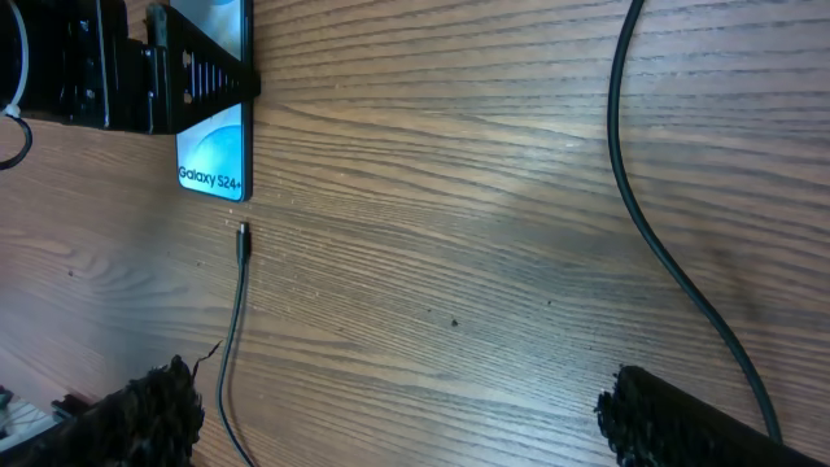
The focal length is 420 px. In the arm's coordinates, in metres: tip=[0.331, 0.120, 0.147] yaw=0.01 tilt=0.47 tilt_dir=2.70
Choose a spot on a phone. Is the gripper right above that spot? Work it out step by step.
Phone: pixel (213, 143)
Spot straight below the gripper: (529, 236)
Gap right in the image ≈ -0.233 m
Gap up in the image ≈ 0.046 m
Image right, in the arm's axes = (cos(yaw), sin(yaw)) = (cos(0.01), sin(0.01)) = (1.000, 0.010)
Image up, in the arm's axes = (-sin(yaw), cos(yaw)) = (-0.010, 1.000)
Move = gap right × image right + gap up × image up = -0.233 × (1.000, 0.010) + 0.046 × (-0.010, 1.000) = (-0.233, 0.044) m
Goal = tip + move = (0.331, 0.120) + (-0.233, 0.044) = (0.098, 0.164) m
Length of the move = √((-0.233)² + 0.044²) = 0.237 m
Lined up (within 0.02 m)? 0.237 ≥ 0.02, so no
